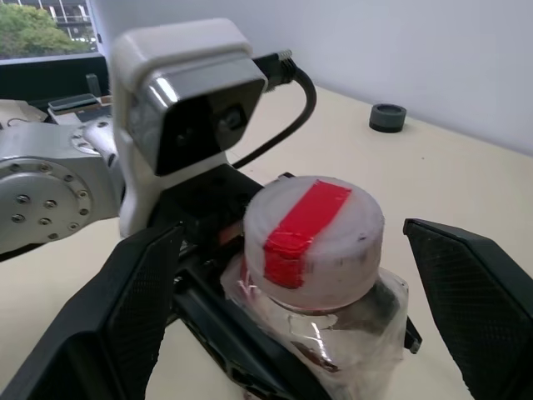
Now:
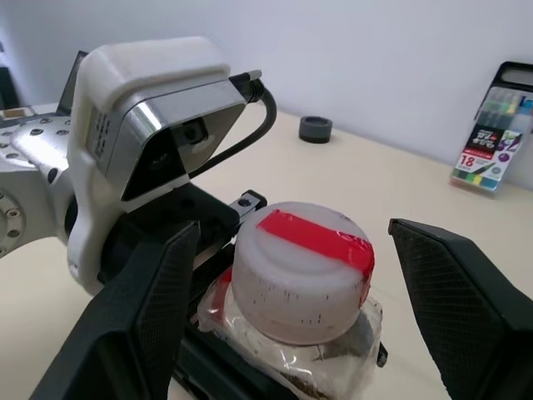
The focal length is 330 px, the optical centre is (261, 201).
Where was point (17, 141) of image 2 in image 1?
[88, 133]
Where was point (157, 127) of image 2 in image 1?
moved
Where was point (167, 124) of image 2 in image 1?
moved
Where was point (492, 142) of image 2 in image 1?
out of view
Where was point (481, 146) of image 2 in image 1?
out of view
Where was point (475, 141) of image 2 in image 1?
out of view
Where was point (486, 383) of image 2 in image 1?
on the gripper
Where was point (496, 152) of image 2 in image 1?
out of view
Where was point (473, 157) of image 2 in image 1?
out of view
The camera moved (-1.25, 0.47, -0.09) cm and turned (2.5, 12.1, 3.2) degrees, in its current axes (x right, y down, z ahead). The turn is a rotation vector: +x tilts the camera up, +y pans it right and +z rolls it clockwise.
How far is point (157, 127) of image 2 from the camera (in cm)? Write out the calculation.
In image 1: it moved, so can't triangulate
Estimated depth ≈ 8.8 cm
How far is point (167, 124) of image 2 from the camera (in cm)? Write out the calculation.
In image 1: it moved, so can't triangulate
Estimated depth ≈ 8.9 cm
